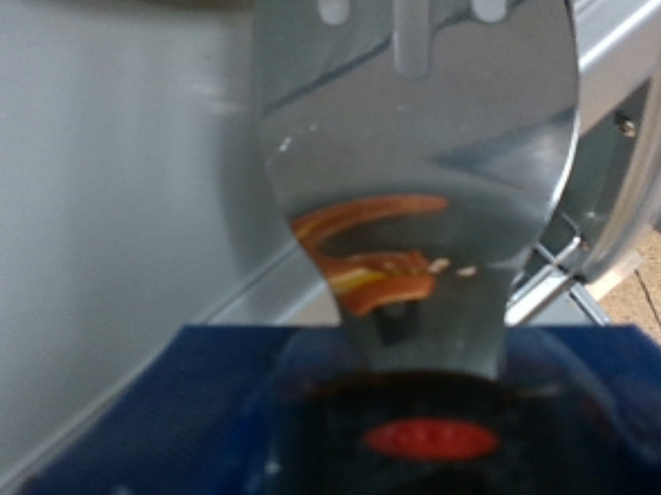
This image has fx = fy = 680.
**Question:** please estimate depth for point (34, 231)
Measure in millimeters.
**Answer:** 132

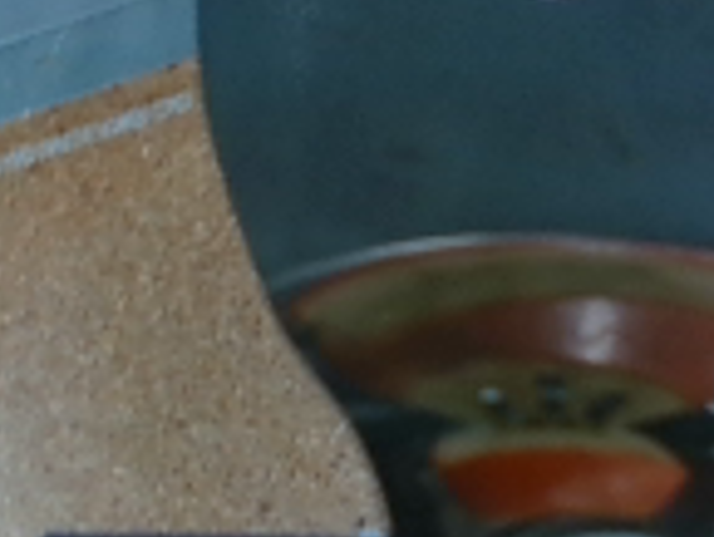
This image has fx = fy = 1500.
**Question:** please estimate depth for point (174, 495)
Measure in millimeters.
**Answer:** 269

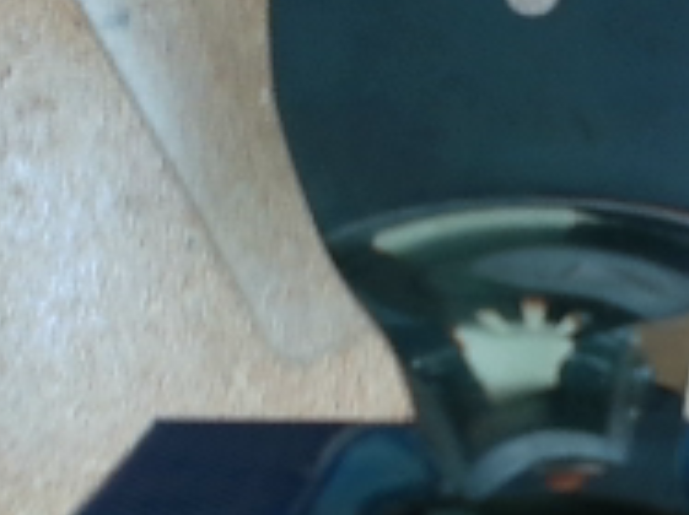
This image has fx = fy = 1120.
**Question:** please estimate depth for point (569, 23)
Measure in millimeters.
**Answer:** 107

